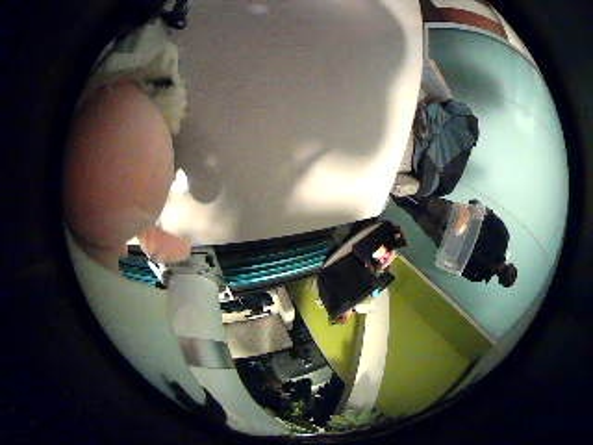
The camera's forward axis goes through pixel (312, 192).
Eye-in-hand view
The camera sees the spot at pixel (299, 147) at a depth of 14 cm.
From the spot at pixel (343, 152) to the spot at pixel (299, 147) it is 6 cm.
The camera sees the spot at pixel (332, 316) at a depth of 58 cm.
